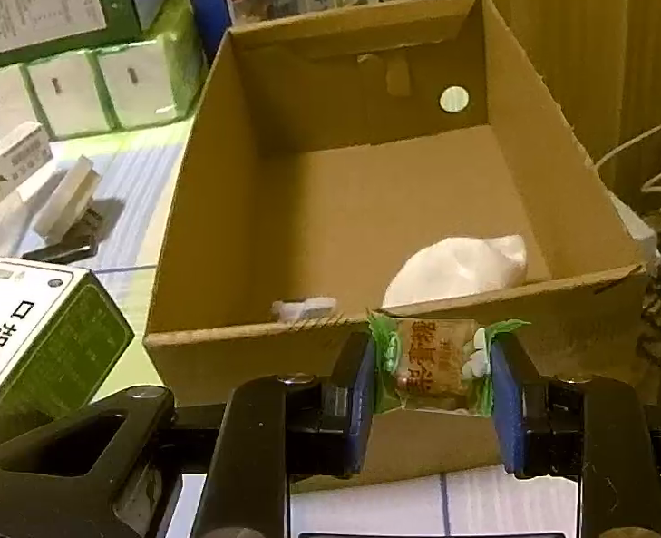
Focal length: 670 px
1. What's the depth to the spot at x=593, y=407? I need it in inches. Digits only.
3.3
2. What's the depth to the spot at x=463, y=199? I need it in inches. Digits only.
20.5
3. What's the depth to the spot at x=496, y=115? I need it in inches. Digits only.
21.6
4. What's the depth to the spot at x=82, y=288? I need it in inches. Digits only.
7.7
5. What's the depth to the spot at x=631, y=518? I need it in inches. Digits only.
2.4
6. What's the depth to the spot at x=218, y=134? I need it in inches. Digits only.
18.3
